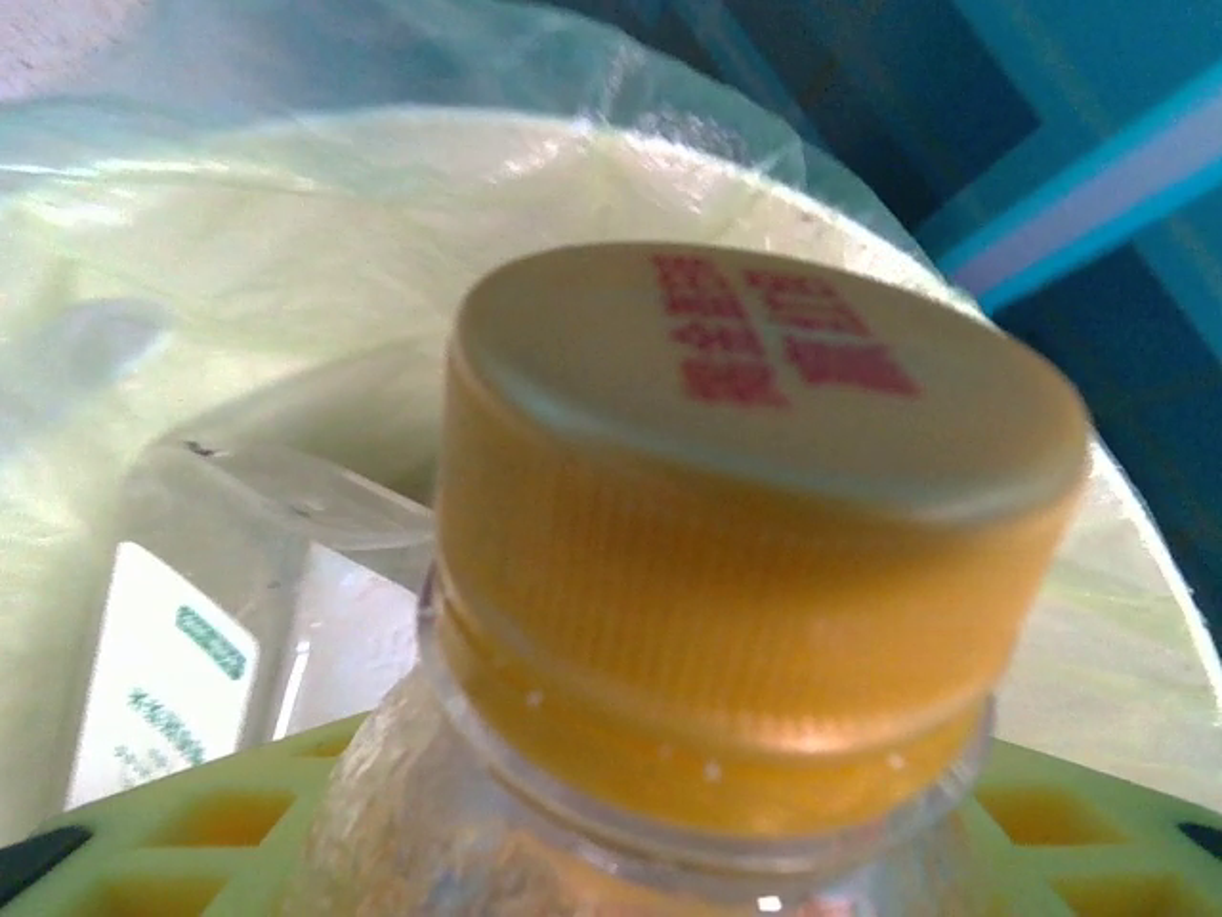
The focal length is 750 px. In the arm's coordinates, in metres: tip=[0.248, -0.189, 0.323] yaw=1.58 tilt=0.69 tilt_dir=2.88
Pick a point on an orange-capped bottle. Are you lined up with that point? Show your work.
Orange-capped bottle: pixel (745, 574)
Going straight down, the gripper lands at: (624, 743)
Offset right in the picture: about -0.003 m
Offset up in the picture: about 0.018 m
Picture right, in the arm's axes = (cos(yaw), sin(yaw)) = (cos(1.58), sin(1.58)) = (-0.009, 1.000)
Picture up, in the arm's axes = (-sin(yaw), cos(yaw)) = (-1.000, -0.009)
Move = offset right * picture right + offset up * picture up = -0.003 * (-0.009, 1.000) + 0.018 * (-1.000, -0.009) = (-0.018, -0.003) m
Goal = tip + move = (0.248, -0.189) + (-0.018, -0.003) = (0.230, -0.192) m
Length of the move = sqrt((-0.018)^2 + (-0.003)^2) = 0.018 m
Lined up (within 0.02 m)? 0.018 < 0.02, so yes
